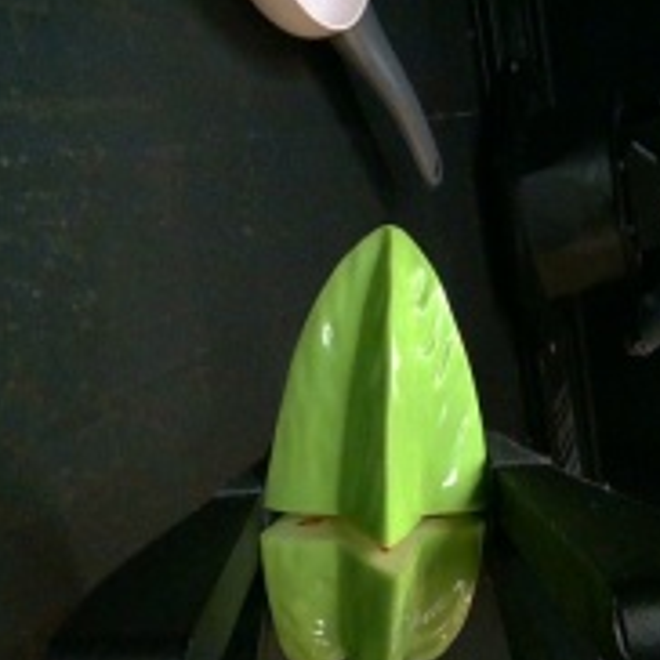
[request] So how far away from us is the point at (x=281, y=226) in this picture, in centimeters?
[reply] ~25.1 centimeters
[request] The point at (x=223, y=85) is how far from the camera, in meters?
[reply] ~0.232 meters
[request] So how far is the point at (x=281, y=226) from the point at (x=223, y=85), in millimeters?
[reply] ~48 millimeters
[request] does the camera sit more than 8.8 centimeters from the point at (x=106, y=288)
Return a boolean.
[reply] True
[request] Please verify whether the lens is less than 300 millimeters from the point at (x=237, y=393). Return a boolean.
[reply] True
